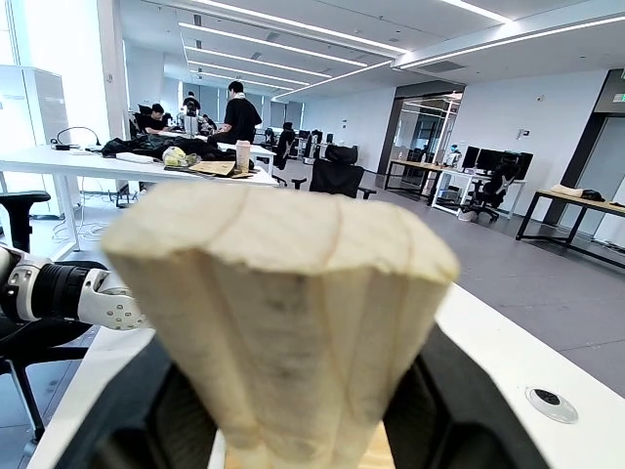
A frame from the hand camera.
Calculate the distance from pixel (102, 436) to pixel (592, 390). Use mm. 554
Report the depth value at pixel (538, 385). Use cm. 39.2
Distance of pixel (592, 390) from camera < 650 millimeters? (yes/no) Yes
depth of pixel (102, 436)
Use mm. 50
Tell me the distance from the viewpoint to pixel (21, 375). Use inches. 30.2
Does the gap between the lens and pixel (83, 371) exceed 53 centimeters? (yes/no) No
